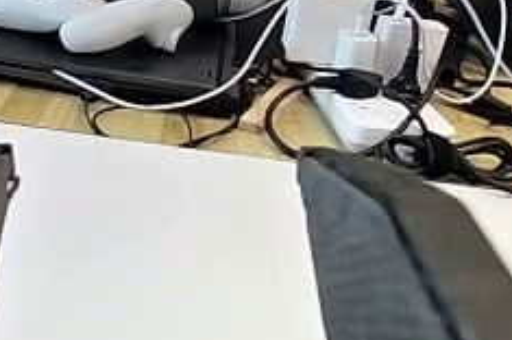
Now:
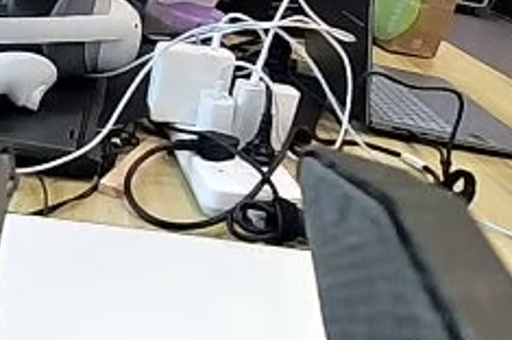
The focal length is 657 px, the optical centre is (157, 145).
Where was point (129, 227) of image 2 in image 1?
[272, 160]
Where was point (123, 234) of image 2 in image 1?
[263, 167]
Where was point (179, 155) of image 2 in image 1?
[318, 94]
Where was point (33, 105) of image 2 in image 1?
[170, 47]
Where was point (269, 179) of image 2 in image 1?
[417, 115]
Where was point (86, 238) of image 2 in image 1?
[232, 169]
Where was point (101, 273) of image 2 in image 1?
[250, 200]
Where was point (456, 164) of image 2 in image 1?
out of view
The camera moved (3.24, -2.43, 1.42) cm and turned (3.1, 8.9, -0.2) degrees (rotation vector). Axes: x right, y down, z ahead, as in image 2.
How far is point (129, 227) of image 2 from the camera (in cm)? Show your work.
Same point in image 1: (272, 160)
Lens distortion: small
With the camera's turn undone = (272, 160) rotated by (-3.1, -8.9, 0.2) degrees = (169, 195)
Shift in x = 169 − 129 = 40 px
Pixels from centre = 169 − 157 = 12 px
Depth = (focal length × move right − pixels from centre × move ahead) ÷ shift = (657 × 3.24 − 12 × 1.42) ÷ 40 = (2128.68 − 17.04) ÷ 40 = 2111.64 ÷ 40 = 52.8 cm
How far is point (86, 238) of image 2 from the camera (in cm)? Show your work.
Same point in image 1: (232, 169)
Lens distortion: small
With the camera's turn undone = (232, 169) rotated by (-3.1, -8.9, 0.2) degrees = (130, 205)
Shift in x = 130 − 86 = 44 px
Pixels from centre = 130 − 157 = -27 px
Depth = (focal length × move right − pixels from centre × move ahead) ÷ shift = (657 × 3.24 − (-27) × 1.42) ÷ 44 = (2128.68 − (-38.34)) ÷ 44 = 2167.02 ÷ 44 = 49.3 cm
